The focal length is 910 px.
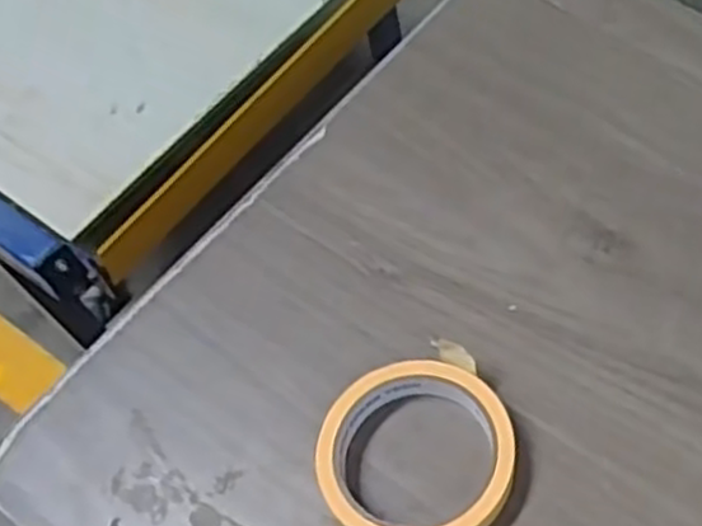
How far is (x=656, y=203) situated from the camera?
0.516 metres

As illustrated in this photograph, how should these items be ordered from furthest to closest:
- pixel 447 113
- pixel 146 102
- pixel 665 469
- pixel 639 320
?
pixel 146 102 → pixel 447 113 → pixel 639 320 → pixel 665 469

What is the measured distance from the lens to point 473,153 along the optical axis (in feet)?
1.818

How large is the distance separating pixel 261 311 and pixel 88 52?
2.087 feet

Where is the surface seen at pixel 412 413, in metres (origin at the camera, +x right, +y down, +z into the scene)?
(0.034, 0.081, 0.485)

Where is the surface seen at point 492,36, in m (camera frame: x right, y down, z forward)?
(0.092, -0.144, 0.585)

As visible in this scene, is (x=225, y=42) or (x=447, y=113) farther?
(x=225, y=42)

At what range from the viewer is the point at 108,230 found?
963 mm

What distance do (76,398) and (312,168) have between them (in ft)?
0.616

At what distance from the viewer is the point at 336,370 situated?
19.18 inches

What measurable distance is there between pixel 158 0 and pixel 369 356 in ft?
2.327

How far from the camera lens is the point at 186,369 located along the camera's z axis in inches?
20.34

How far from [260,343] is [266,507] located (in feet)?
0.297

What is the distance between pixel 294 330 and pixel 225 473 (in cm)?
8.4

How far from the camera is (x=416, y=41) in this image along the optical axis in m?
0.593

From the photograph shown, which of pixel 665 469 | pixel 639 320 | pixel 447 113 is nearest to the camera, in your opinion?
pixel 665 469

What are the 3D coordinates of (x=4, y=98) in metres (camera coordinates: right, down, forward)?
(-0.354, -0.169, 1.049)

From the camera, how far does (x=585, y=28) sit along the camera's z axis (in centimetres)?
58.3

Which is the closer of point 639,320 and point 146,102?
point 639,320

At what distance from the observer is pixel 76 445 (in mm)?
500

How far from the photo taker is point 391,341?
0.494 meters

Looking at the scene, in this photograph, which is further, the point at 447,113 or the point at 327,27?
the point at 327,27

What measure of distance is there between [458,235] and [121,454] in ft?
0.718
